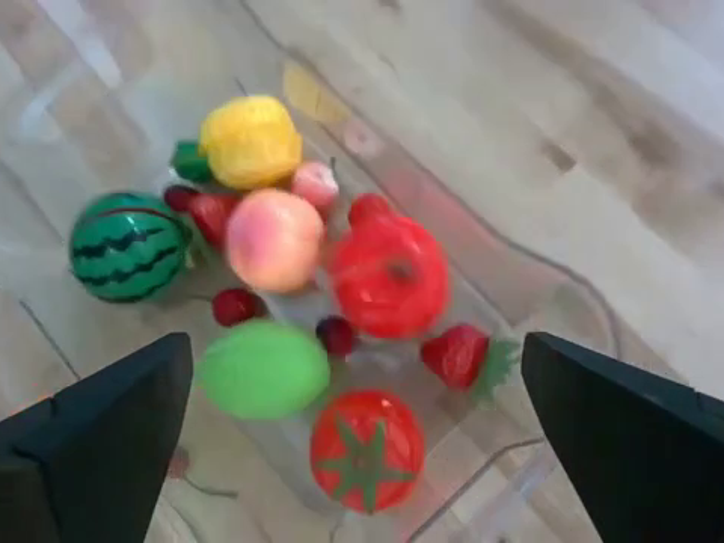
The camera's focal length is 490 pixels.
Need the farther of the spot at (584, 207) and the spot at (17, 174) from the camera.
spot at (17, 174)
Need the farther of the spot at (138, 267) and the spot at (361, 98) from the camera.
spot at (361, 98)
Need the farther of the spot at (659, 386) and the spot at (504, 128) from the camera.
spot at (504, 128)
The spot at (573, 89) — depth (mm)? Number only.
286
